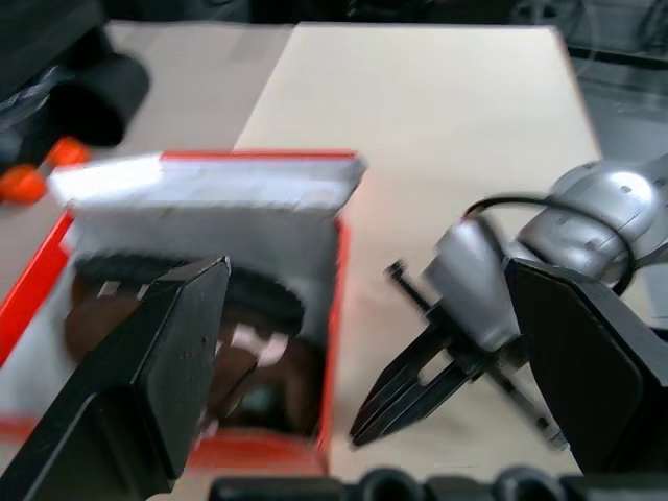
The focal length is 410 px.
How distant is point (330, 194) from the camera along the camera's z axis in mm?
307

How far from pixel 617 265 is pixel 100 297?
0.327m

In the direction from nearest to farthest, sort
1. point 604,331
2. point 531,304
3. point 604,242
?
point 604,331
point 531,304
point 604,242

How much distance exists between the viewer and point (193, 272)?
8.7 cm

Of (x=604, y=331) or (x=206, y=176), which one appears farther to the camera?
(x=206, y=176)

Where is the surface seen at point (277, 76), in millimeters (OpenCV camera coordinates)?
(-78, -237, 560)

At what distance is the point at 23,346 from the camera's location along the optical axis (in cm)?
29.6

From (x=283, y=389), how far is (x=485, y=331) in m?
0.133

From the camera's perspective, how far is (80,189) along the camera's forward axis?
0.315 metres

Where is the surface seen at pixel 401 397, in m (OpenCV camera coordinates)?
(0.037, 0.081, 0.227)

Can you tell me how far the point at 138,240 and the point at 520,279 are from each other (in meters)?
0.308

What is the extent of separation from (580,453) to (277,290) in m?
0.246

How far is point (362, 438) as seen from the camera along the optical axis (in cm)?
23.1

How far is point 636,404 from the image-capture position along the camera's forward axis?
0.060 metres

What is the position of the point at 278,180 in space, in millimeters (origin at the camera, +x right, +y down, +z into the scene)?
(-44, -55, 321)

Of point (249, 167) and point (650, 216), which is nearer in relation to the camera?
point (650, 216)

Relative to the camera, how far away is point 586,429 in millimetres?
71

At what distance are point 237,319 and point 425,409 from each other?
133 mm

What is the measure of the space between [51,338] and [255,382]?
16.2 cm

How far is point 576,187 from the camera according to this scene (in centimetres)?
22.8

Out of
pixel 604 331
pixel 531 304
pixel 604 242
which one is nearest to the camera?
pixel 604 331

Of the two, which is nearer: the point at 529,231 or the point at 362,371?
the point at 529,231

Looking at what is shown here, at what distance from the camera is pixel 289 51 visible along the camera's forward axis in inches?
23.78
